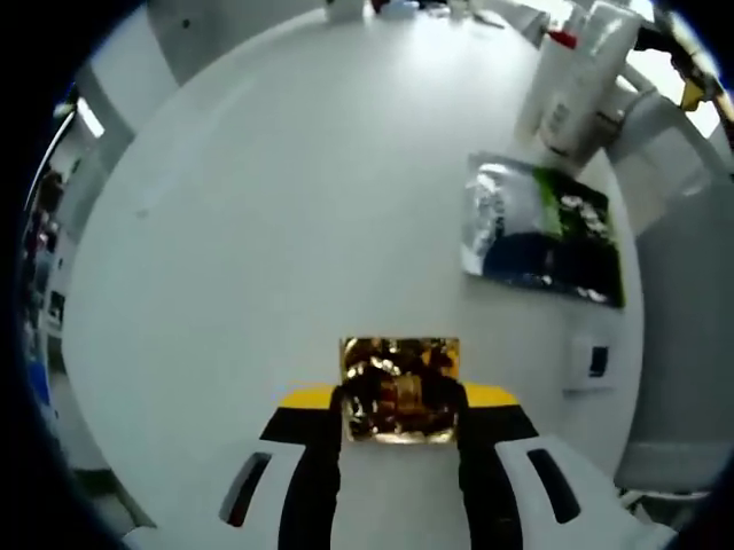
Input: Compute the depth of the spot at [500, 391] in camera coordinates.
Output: 3.4 inches
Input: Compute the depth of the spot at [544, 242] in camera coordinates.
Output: 5.9 inches
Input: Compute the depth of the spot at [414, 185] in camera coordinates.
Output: 6.7 inches
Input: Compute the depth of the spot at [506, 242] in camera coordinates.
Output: 6.0 inches
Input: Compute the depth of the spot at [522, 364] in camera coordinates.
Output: 5.1 inches
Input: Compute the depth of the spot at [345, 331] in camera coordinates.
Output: 5.6 inches
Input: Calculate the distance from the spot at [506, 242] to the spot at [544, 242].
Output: 1.3 inches
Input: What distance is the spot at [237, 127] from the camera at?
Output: 8.5 inches
